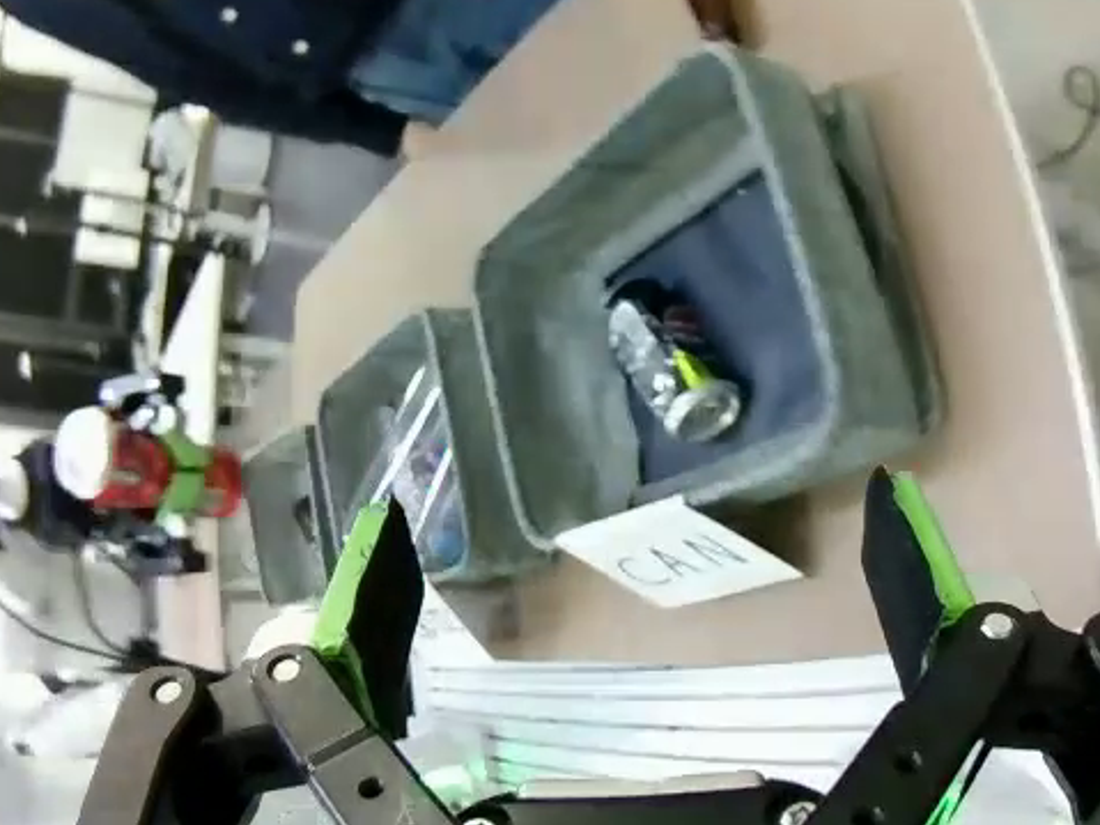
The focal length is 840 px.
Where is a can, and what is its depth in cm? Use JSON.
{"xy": [667, 359], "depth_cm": 51.7}
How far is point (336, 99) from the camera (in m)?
1.002
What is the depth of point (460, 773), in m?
0.912
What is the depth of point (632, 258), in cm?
61.0
